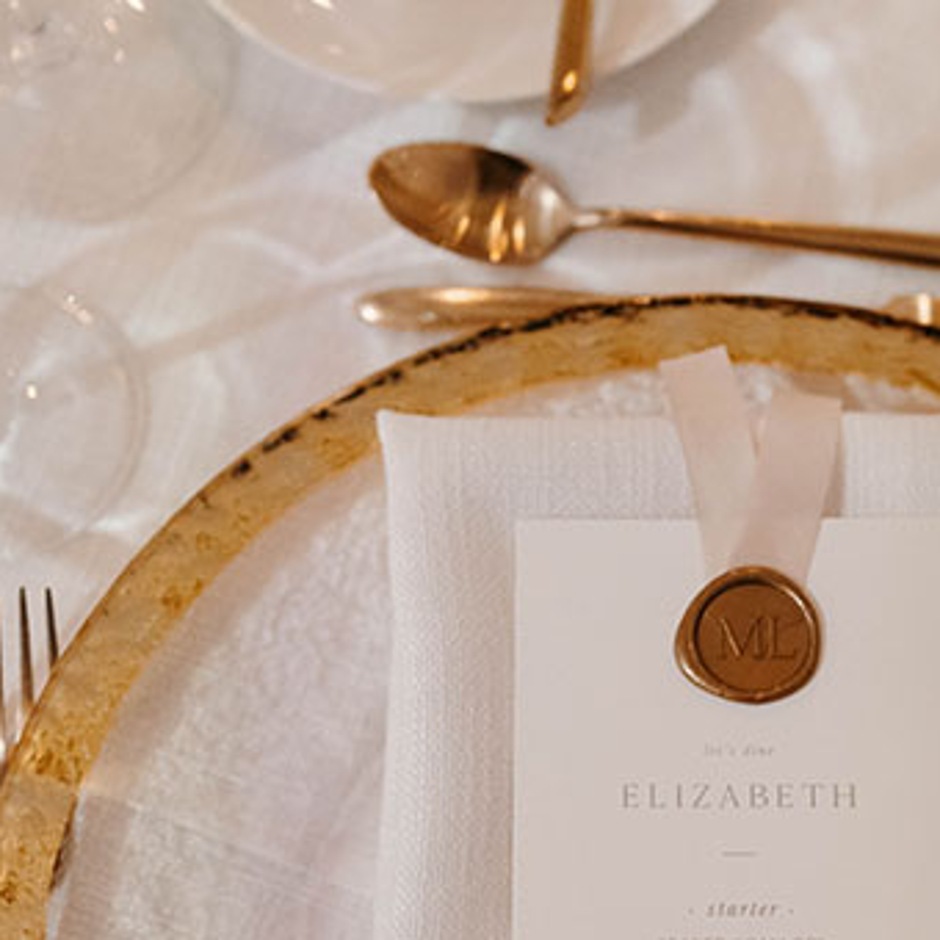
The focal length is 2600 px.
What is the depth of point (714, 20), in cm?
68.6
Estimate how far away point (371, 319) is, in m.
0.652
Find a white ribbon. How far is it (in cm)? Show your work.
Position in the image: (750, 474)
Edges: (706, 349), (803, 584)
Span in pixels = √((803 − 706)² + (584 − 349)²) = 254 px
Actual span ≈ 5.7 cm
Distance = focal length × actual span ÷ span in pixels = 2600 × 5.7 ÷ 254 = 58.3 cm
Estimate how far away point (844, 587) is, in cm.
57.4
